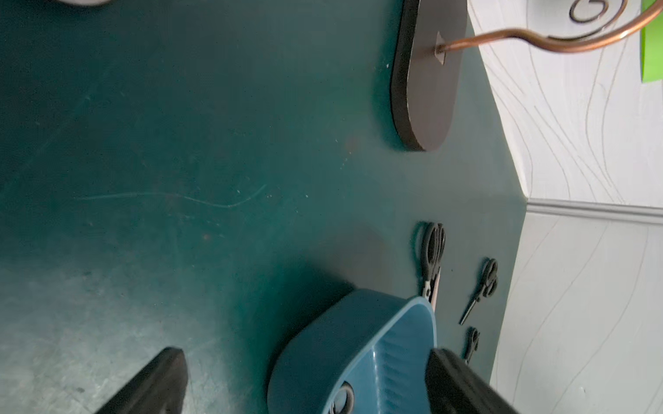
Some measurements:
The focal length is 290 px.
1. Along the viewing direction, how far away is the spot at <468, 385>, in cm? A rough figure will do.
8 cm.
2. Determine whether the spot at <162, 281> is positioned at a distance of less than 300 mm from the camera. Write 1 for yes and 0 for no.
1
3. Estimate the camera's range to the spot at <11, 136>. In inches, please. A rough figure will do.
4 in.
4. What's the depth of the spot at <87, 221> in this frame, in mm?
130 mm.
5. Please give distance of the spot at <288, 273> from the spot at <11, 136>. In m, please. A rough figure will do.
0.17 m.
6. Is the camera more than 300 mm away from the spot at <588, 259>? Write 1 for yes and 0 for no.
1
